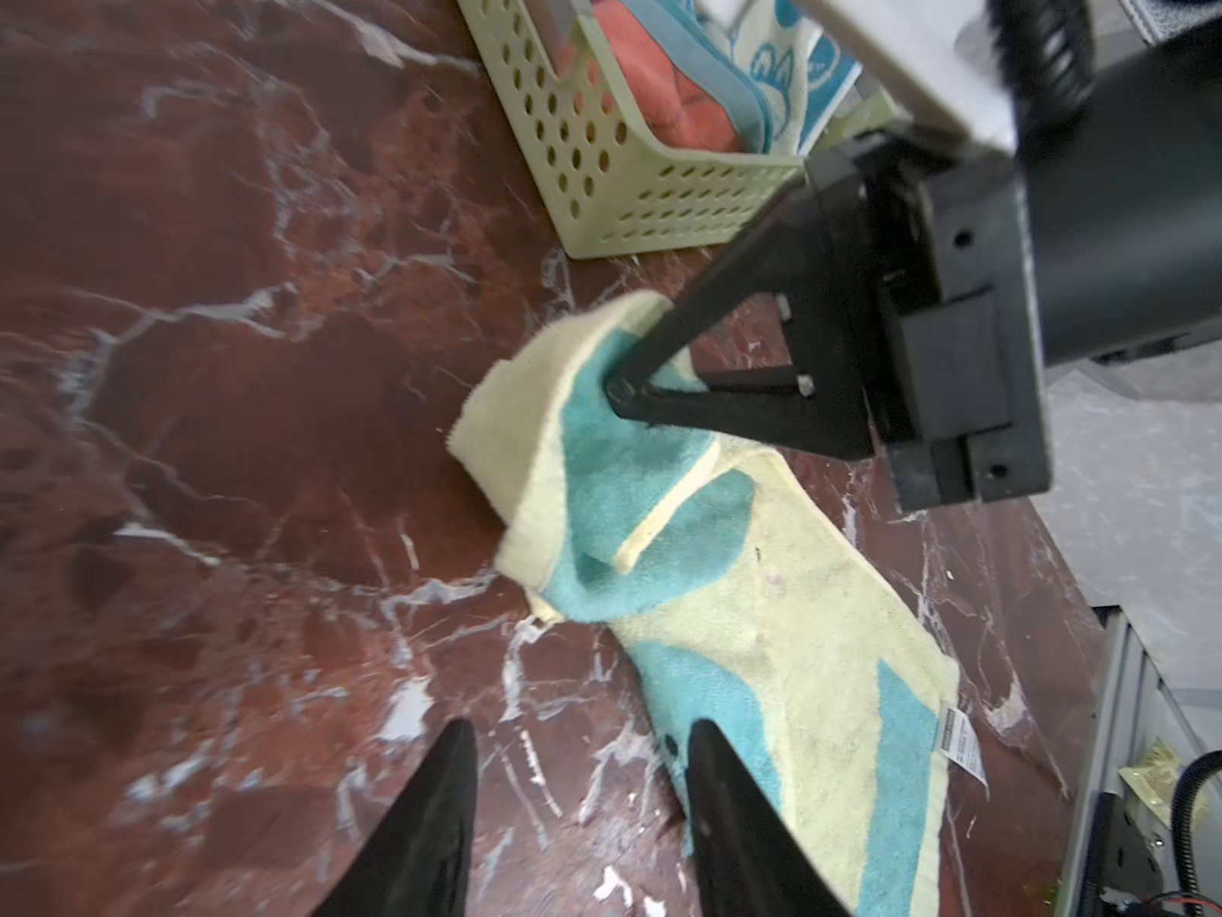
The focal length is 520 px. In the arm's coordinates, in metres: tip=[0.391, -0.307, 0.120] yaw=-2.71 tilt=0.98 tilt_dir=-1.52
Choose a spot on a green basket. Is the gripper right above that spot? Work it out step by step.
Green basket: at (633, 196)
Spot straight below the gripper: (424, 728)
Error right in the image: about 0.057 m
Error up in the image: about 0.210 m
Image right, in the arm's axes = (cos(yaw), sin(yaw)) = (cos(-2.71), sin(-2.71)) = (-0.908, -0.418)
Image up, in the arm's axes = (-sin(yaw), cos(yaw)) = (0.418, -0.908)
Move = error right * image right + error up * image up = 0.057 * (-0.908, -0.418) + 0.210 * (0.418, -0.908) = (0.036, -0.215) m
New position = tip + move = (0.391, -0.307) + (0.036, -0.215) = (0.427, -0.522) m
Distance to move = sqrt(0.036^2 + (-0.215)^2) = 0.218 m
Lined up (within 0.02 m)? 0.218 >= 0.02, so no
